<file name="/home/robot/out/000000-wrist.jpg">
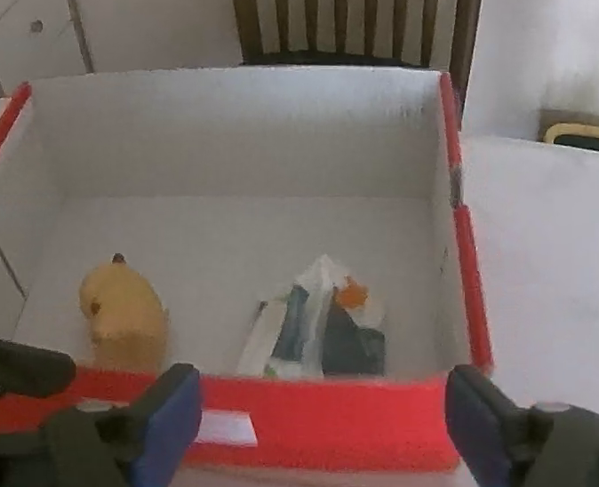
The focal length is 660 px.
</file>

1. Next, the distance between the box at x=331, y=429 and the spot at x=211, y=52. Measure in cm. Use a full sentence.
In the real scene, the box at x=331, y=429 and the spot at x=211, y=52 are separated by 107.9cm, point to point.
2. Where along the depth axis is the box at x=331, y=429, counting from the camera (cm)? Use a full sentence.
The box at x=331, y=429 sits 27.9cm from the camera.
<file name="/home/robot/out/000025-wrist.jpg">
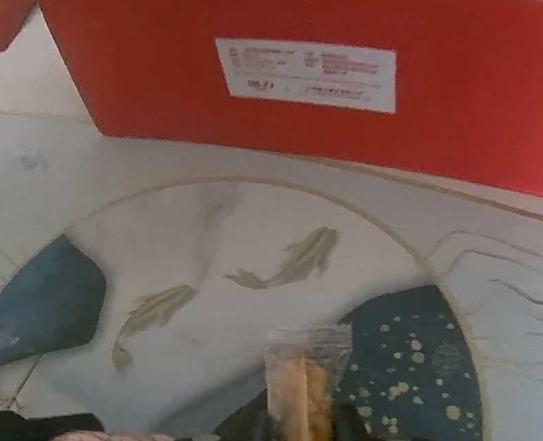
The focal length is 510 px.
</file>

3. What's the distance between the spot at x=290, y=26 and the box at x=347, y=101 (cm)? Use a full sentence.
In the real scene, the spot at x=290, y=26 and the box at x=347, y=101 are separated by 4.4cm, point to point.
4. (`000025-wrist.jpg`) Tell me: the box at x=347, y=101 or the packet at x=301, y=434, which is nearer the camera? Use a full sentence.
Checking the box at x=347, y=101 against the packet at x=301, y=434, the one with less depth is the packet.
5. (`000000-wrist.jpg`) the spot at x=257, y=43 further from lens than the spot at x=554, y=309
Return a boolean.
True
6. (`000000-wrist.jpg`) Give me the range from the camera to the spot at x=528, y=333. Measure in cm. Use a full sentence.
The z-distance from the camera to the spot at x=528, y=333 is 37.2cm.
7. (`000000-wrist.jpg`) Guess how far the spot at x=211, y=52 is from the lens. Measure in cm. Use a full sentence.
The depth of the spot at x=211, y=52 is 124.2cm.
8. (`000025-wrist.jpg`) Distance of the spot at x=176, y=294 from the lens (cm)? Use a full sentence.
From where the picture was taken, the spot at x=176, y=294 is about 22.2cm away.
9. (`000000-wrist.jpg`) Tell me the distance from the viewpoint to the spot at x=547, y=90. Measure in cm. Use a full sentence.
The camera is separated from the spot at x=547, y=90 by 118.7cm.
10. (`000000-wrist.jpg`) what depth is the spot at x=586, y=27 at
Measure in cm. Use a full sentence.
Looking through the camera, the spot at x=586, y=27 is about 107.1cm away.
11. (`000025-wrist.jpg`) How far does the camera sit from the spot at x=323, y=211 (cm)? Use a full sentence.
The distance between the lens and the spot at x=323, y=211 is 23.7cm.
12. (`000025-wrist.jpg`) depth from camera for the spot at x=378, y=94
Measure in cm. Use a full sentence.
Along the camera's viewing axis, the spot at x=378, y=94 is 21.1cm out.
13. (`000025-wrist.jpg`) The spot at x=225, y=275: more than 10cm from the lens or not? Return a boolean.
True
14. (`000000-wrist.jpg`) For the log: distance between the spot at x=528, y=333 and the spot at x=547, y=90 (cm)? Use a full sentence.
The real-world distance between the spot at x=528, y=333 and the spot at x=547, y=90 is approximately 95.0cm.
